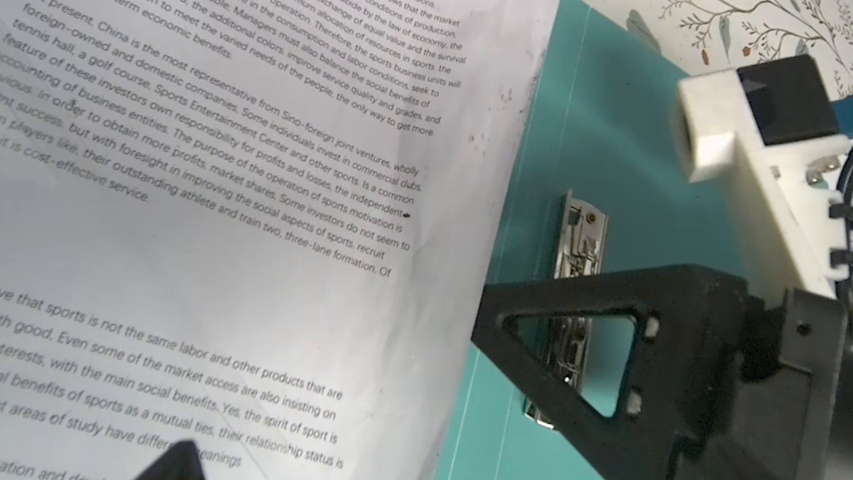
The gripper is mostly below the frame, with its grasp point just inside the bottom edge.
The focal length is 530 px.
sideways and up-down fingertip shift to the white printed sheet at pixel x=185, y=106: left 9.0 centimeters, up 2.3 centimeters
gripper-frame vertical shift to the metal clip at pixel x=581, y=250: down 5.7 centimeters
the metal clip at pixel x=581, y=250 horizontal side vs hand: right
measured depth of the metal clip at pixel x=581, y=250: 24.9 centimeters
